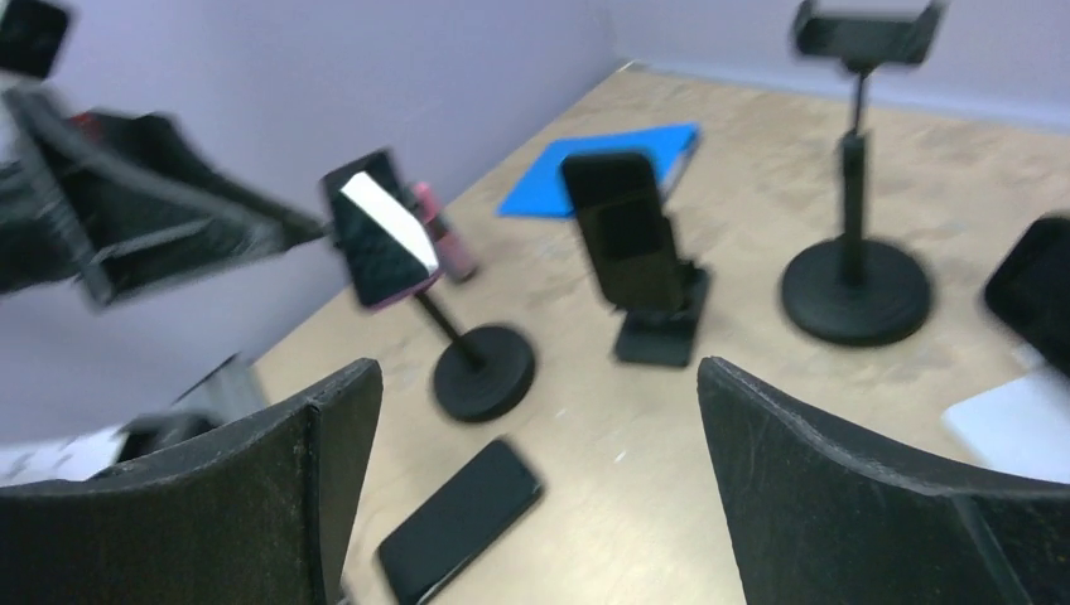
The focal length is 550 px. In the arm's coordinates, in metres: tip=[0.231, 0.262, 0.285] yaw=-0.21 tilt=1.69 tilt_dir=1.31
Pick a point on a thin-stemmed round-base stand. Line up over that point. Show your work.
Thin-stemmed round-base stand: pixel (482, 376)
Going straight down, the gripper lands: below the picture
Gap right in the picture ~ -0.167 m
Gap up in the picture ~ 0.234 m
Picture right, in the arm's axes = (cos(yaw), sin(yaw)) = (cos(-0.21), sin(-0.21)) = (0.978, -0.208)
Picture up, in the arm's axes = (-sin(yaw), cos(yaw)) = (0.208, 0.978)
Move = gap right * picture right + gap up * picture up = -0.167 * (0.978, -0.208) + 0.234 * (0.208, 0.978) = (-0.115, 0.264) m
New position = tip + move = (0.231, 0.262) + (-0.115, 0.264) = (0.116, 0.526) m
Length of the move = sqrt((-0.115)**2 + 0.264**2) = 0.288 m
Lined up before the move (within 0.02 m)? 0.288 >= 0.02, so no
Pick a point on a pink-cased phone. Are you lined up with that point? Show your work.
Pink-cased phone: pixel (376, 235)
Going straight down, the gripper lands: below the picture
Gap right in the picture ~ -0.178 m
Gap up in the picture ~ 0.259 m
Picture right, in the arm's axes = (cos(yaw), sin(yaw)) = (cos(-0.21), sin(-0.21)) = (0.978, -0.208)
Picture up, in the arm's axes = (-sin(yaw), cos(yaw)) = (0.208, 0.978)
Move = gap right * picture right + gap up * picture up = -0.178 * (0.978, -0.208) + 0.259 * (0.208, 0.978) = (-0.120, 0.290) m
New position = tip + move = (0.231, 0.262) + (-0.120, 0.290) = (0.111, 0.552) m
Length of the move = sqrt((-0.120)**2 + 0.290**2) = 0.314 m
Lined up (within 0.02 m)? 0.314 >= 0.02, so no
